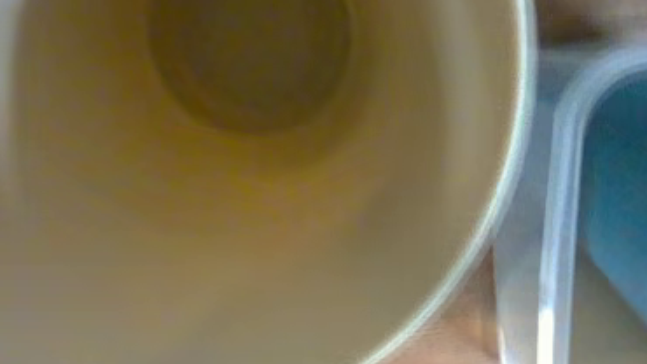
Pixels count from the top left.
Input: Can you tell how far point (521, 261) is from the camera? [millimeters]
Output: 263
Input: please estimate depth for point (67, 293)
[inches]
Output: 4.0
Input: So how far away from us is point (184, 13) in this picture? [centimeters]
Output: 22.4
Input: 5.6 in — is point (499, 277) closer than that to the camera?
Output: No.
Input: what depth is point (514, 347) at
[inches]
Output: 11.0
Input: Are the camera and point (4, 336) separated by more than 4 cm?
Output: Yes.
